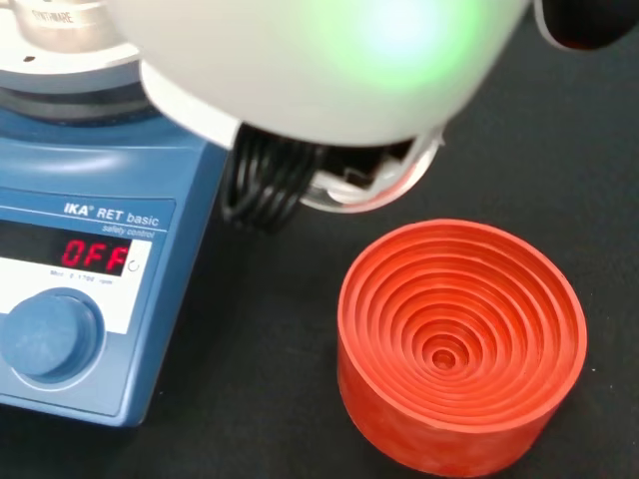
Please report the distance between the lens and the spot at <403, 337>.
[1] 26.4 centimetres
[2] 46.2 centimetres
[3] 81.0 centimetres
1

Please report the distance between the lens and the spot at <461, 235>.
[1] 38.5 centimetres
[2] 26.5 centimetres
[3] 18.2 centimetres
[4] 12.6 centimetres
2

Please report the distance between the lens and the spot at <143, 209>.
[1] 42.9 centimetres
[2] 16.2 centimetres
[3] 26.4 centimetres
3

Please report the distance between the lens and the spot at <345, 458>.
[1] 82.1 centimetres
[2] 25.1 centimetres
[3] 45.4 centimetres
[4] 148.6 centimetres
2

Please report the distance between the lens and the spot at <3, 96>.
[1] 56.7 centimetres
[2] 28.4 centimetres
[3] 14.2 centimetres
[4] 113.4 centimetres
2

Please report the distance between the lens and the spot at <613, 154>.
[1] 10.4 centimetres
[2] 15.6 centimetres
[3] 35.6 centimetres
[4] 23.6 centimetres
3

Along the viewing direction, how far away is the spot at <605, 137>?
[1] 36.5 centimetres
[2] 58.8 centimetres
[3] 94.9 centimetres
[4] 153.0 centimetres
1

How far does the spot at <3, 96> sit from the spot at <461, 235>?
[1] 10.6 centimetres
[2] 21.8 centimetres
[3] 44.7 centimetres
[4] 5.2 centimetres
2

